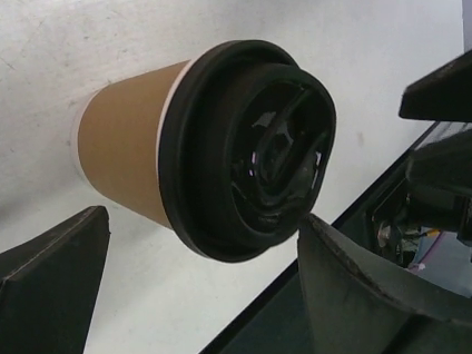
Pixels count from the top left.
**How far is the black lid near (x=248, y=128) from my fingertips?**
3.6 centimetres.

